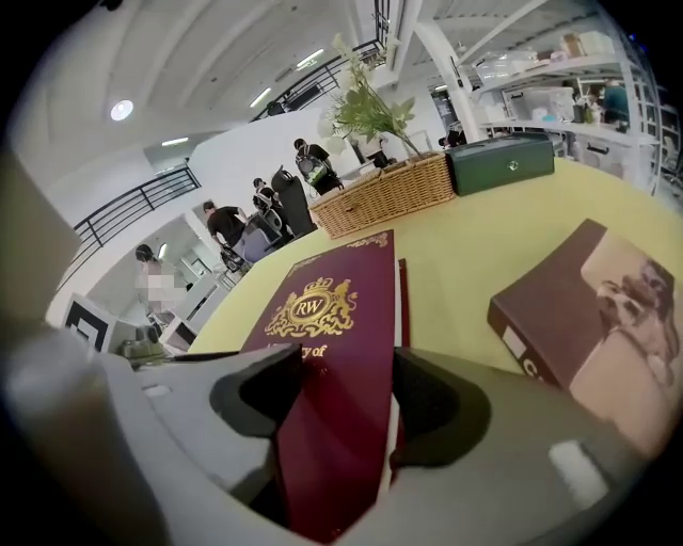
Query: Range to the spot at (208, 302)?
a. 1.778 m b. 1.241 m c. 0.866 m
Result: c. 0.866 m
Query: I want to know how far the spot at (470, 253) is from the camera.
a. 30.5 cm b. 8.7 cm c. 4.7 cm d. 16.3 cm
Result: d. 16.3 cm
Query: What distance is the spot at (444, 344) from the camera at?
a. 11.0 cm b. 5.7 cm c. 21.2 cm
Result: a. 11.0 cm
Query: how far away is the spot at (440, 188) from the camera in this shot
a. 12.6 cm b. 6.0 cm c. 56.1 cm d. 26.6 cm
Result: d. 26.6 cm
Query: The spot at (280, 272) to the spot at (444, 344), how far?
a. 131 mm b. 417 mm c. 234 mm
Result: b. 417 mm
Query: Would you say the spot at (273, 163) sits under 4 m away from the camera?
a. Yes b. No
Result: a. Yes
